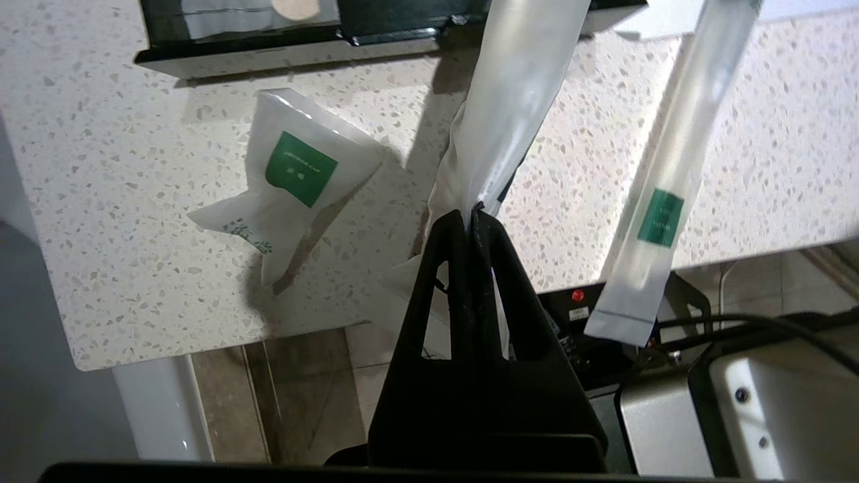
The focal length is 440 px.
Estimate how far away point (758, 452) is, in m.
0.295
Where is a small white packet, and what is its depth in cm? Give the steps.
Pixel: (314, 156)
Edge pixels: (227, 232), (331, 114)
Apparent size = sqrt((331 - 227)^2 + (232 - 114)^2) = 157 px
Physical size: about 7.7 cm
Depth = focal length * physical size / apparent size = 440 * 7.7 / 157 = 21.6 cm
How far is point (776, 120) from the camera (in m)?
0.237
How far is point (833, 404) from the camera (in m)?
0.252
